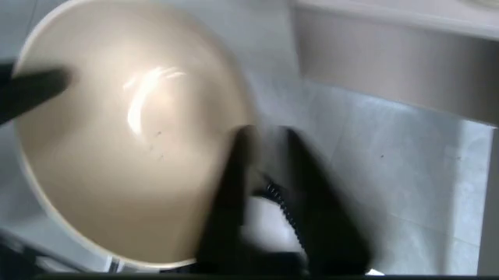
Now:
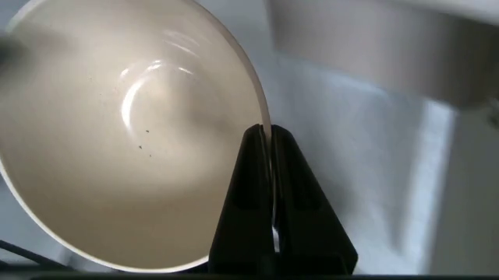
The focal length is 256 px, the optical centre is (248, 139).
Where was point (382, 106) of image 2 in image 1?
[414, 126]
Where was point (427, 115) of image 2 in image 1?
[465, 133]
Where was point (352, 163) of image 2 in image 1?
[386, 185]
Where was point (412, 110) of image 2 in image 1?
[448, 128]
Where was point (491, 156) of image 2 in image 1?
out of view
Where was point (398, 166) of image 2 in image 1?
[436, 187]
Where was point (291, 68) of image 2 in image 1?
[318, 91]
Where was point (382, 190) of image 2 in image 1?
[420, 213]
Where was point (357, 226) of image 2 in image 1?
[395, 252]
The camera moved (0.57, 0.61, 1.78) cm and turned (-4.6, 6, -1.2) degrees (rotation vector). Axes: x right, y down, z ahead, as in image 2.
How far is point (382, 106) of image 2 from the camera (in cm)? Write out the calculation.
In image 1: (414, 126)
Lens distortion: small
Corrected for the turn = (414, 126) rotated by (4.6, -6, 1.2) degrees = (380, 110)
Disparity in y = 110 - 106 = 4 px, too small to triangulate
Depth ≈ 63.7 cm
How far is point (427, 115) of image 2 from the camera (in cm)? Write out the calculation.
In image 1: (465, 133)
Lens distortion: small
Corrected for the turn = (465, 133) rotated by (4.6, -6, 1.2) degrees = (424, 118)
Disparity in x = 424 - 427 = -3 px, too small to triangulate
Depth ≈ 62.0 cm
